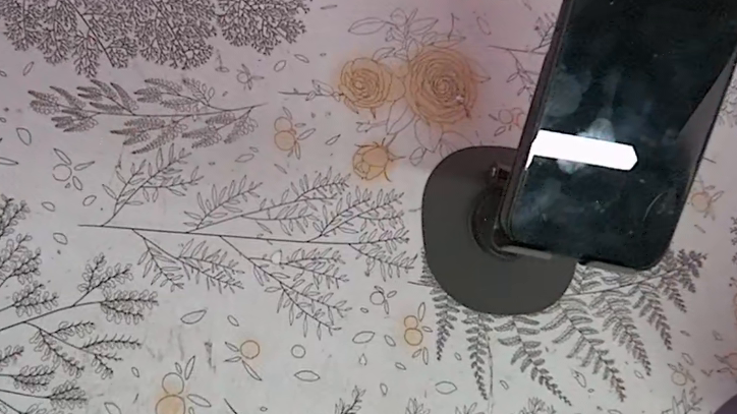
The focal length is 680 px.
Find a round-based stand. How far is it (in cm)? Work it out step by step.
Position in the image: (504, 283)
Edge pixels: (444, 159), (528, 312)
Size in pixels = sqrt((528 - 444)^2 + (312 - 159)^2) = 175 px
Actual size: about 8.1 cm
Distance from the camera = focal length * actual size / size in pixels = 680 * 8.1 / 175 = 31.5 cm
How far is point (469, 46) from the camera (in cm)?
35.9
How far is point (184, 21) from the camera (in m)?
0.34
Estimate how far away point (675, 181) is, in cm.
26.5
